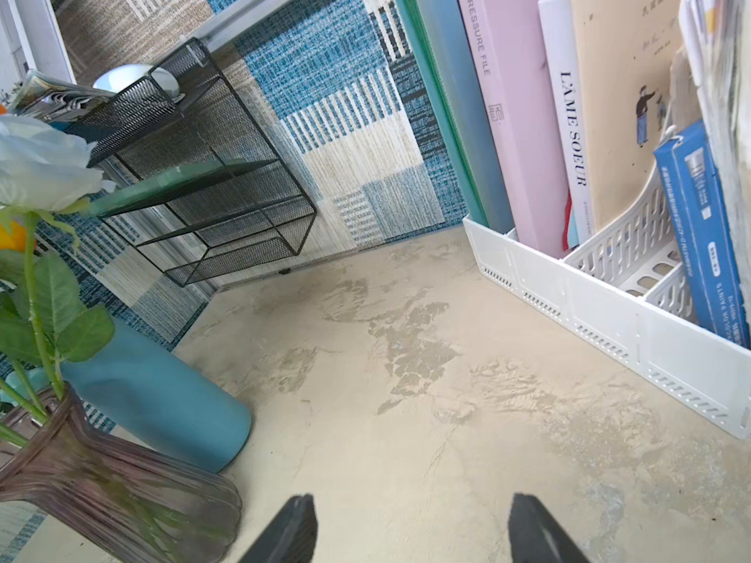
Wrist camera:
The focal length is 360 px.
How far in front of the end effector tip, along its axis, is the purple vase at column 97, row 495? Tell me briefly.
Still 147 mm.
Is the blue vase at column 154, row 395 beyond where the jaws end up after a 400 mm advance along their pointing direction? (Y/N)
N
For alignment with the purple vase at column 97, row 495, what lateral step should the arm take? Tell me briefly.
272 mm to the left or so.
